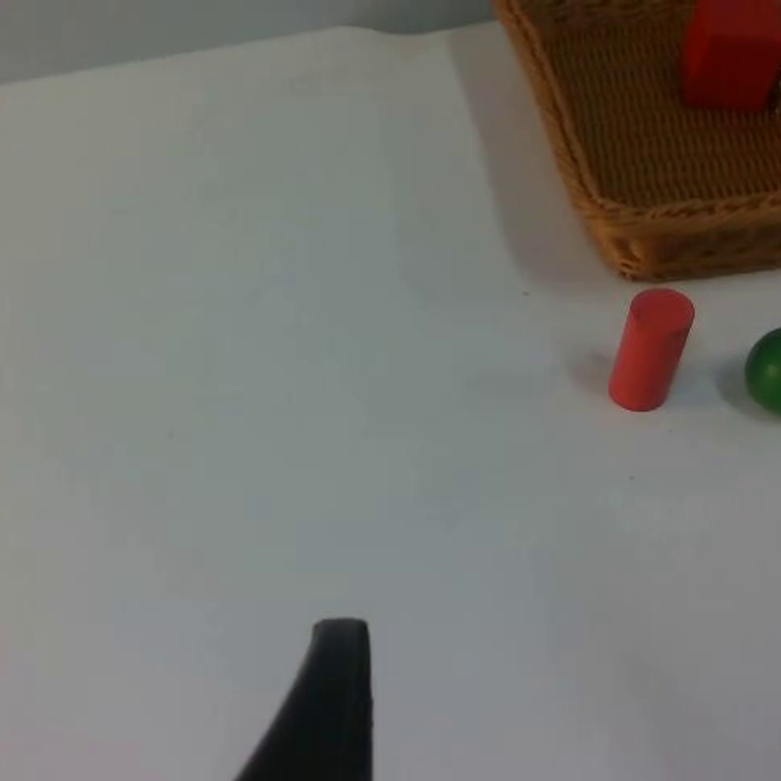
With the gripper camera view in mind, would the cylinder be wider than 0.44 inches?
A. Yes
B. No
A. Yes
With the cylinder as the reference, is the red cube at pixel (736,47) down or up on screen?
A. down
B. up
B. up
Should the basket at pixel (645,163) be slid right or left to be centred horizontally, assuming the camera doesn't move?
A. left
B. right
A. left
